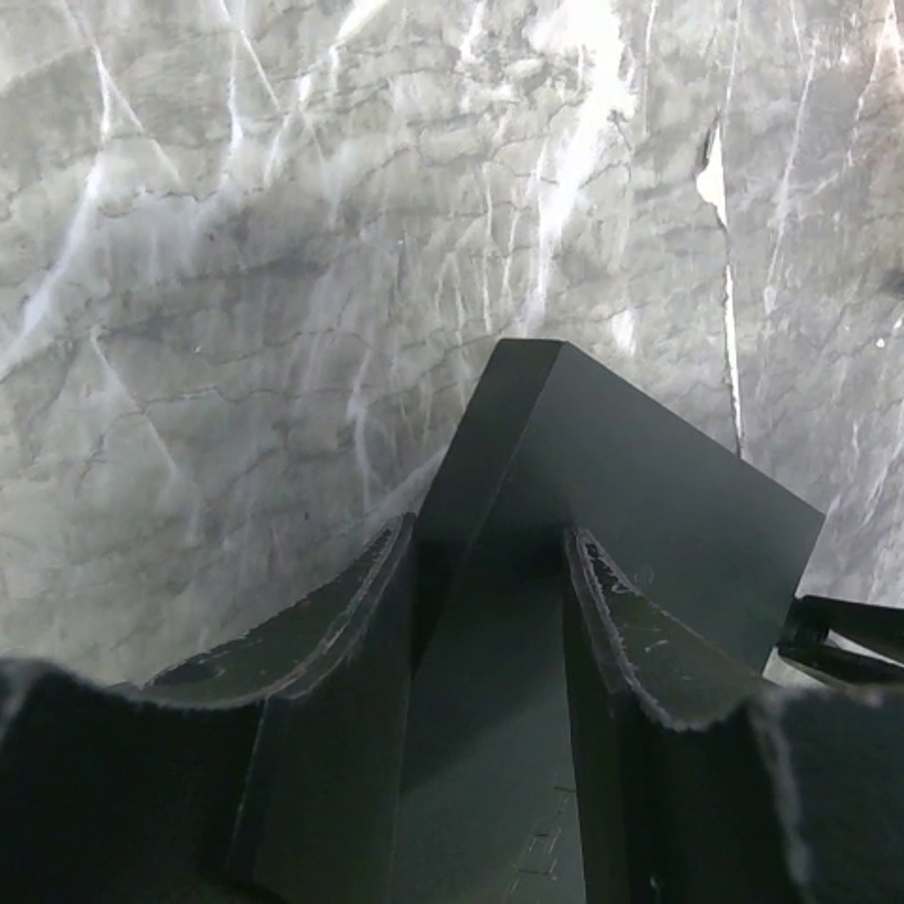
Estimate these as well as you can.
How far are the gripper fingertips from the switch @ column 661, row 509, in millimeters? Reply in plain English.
From the end effector fingertips to the switch @ column 661, row 509 it is 37 mm.

